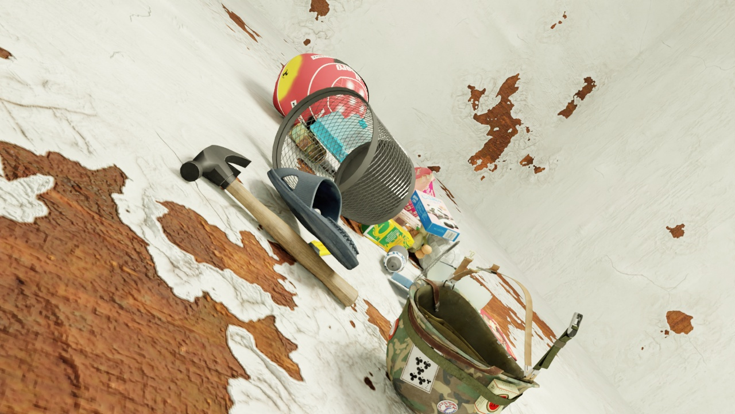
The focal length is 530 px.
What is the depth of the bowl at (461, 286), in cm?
118.2
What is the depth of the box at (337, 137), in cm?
128.0
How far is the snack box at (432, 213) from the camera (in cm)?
131.5
